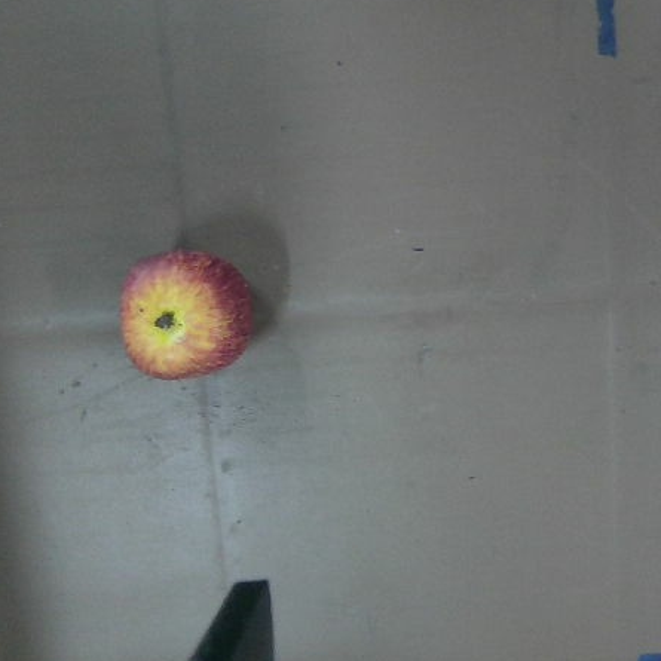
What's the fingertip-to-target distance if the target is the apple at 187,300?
The fingertips are 24.1 cm from the apple at 187,300.
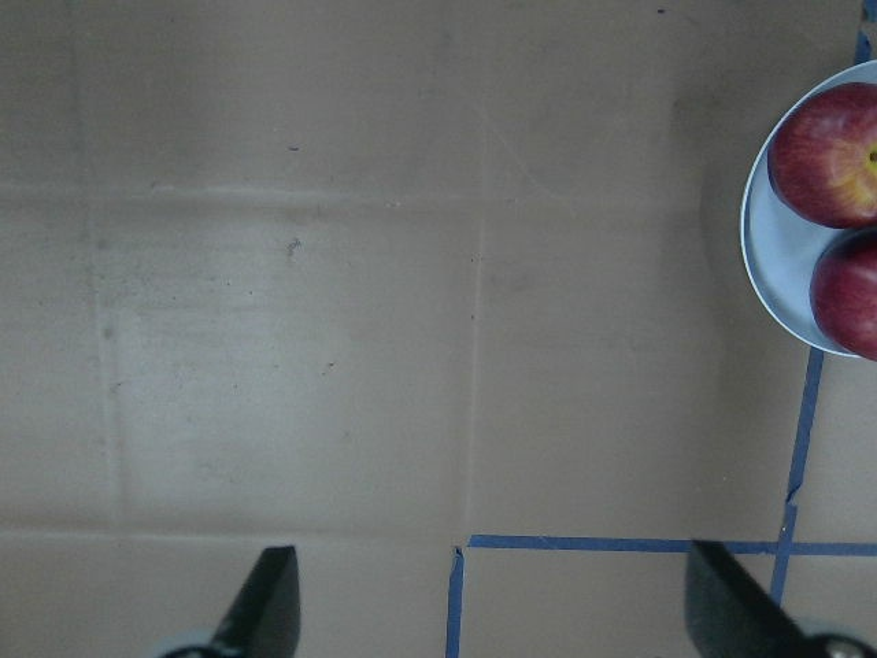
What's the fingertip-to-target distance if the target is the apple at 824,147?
The fingertips are 30.2 cm from the apple at 824,147.
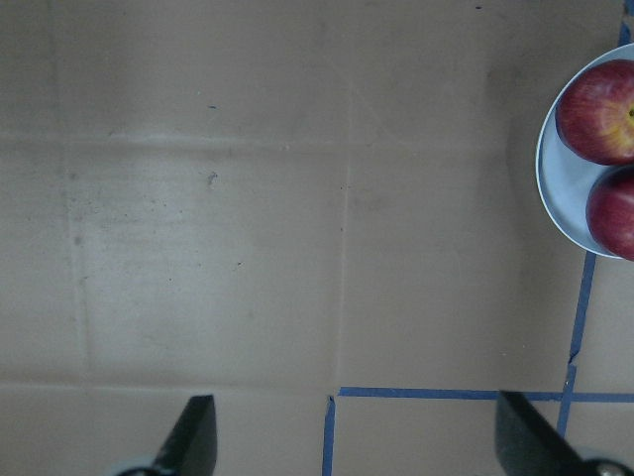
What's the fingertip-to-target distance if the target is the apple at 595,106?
The fingertips are 30.1 cm from the apple at 595,106.
